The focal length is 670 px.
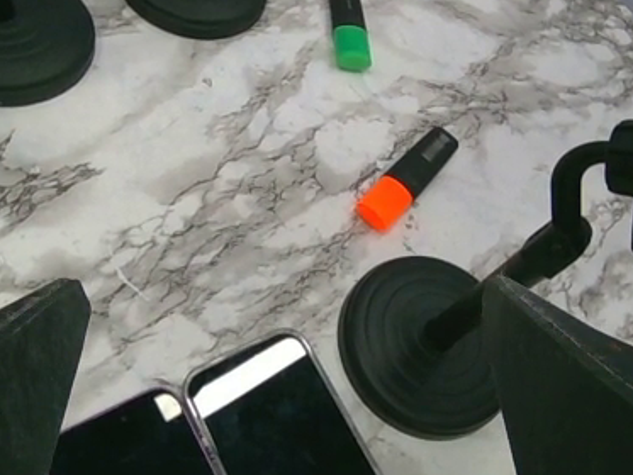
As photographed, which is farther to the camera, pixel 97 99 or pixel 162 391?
pixel 97 99

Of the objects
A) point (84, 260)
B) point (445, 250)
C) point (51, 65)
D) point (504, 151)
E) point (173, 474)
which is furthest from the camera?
point (504, 151)

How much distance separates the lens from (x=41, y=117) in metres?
0.41

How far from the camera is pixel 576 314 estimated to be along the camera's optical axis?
459mm

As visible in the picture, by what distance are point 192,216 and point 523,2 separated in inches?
15.74

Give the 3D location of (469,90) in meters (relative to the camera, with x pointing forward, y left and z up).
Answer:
(0.534, -0.124, 0.119)

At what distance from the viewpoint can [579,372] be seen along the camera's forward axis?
0.10 m

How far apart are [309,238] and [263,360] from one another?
91 millimetres

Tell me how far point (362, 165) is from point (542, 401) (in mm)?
360

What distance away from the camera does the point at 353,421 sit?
1.233 feet

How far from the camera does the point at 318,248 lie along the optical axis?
42.1cm

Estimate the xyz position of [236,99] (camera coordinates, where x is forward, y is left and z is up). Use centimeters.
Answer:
(45.8, 5.5, 9.6)

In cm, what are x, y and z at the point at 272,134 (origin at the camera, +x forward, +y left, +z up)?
(45.3, 3.0, 7.0)

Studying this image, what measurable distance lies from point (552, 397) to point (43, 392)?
0.301 feet

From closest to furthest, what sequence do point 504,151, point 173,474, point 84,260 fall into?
point 173,474
point 84,260
point 504,151

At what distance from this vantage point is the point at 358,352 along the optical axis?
38.3 centimetres

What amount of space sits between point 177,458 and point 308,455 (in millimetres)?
67

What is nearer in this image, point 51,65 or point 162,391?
point 162,391

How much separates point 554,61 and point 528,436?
1.747ft

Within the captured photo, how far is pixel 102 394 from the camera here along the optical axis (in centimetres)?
34.3

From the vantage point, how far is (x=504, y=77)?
0.56 meters

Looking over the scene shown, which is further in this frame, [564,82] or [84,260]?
[564,82]

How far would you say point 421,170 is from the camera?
45.8 centimetres
